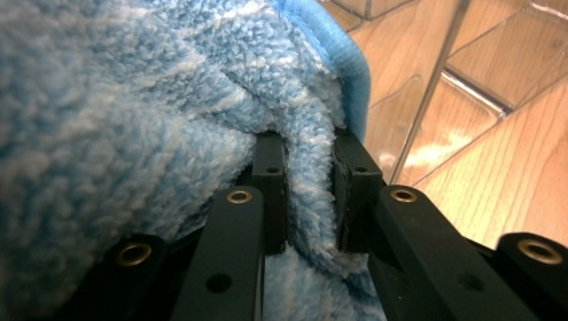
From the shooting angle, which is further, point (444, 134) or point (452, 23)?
point (452, 23)

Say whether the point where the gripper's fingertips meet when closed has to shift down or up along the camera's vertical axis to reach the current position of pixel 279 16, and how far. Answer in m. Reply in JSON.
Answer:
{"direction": "up", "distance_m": 0.050}

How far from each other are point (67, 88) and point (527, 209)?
0.16m

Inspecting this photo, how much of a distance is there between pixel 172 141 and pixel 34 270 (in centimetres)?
4.0

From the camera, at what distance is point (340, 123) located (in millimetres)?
105

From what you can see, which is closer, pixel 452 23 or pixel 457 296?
pixel 457 296

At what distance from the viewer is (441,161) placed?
5.37 inches

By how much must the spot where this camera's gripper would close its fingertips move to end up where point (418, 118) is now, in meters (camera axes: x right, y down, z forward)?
(0.060, -0.024, 0.038)

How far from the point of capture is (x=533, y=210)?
0.392 ft

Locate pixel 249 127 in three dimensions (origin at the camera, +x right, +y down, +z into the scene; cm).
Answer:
(-1.2, -1.2, 10.2)

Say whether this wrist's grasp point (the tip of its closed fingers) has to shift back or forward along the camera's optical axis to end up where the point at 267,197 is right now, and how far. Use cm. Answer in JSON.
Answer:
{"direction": "back", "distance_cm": 2.9}

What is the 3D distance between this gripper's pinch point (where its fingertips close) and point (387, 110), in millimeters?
69

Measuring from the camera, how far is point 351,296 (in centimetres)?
8.9

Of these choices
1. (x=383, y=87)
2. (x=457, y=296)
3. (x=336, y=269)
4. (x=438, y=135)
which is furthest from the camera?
(x=383, y=87)

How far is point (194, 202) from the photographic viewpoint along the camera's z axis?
0.286ft

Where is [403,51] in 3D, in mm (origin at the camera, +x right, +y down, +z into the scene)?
(73, -66, 175)

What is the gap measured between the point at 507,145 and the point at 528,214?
0.112 feet

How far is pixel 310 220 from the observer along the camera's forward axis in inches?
3.52

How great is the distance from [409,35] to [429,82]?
41 mm

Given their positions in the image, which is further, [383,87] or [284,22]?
[383,87]

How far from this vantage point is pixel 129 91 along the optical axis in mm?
78

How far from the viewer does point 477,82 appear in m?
0.16

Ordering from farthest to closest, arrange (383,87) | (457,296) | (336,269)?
(383,87), (336,269), (457,296)

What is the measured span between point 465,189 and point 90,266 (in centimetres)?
13.9

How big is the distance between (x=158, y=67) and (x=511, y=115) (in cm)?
16.0

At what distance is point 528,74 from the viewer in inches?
6.06

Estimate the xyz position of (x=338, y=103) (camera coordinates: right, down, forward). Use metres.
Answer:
(0.019, -0.020, 0.103)
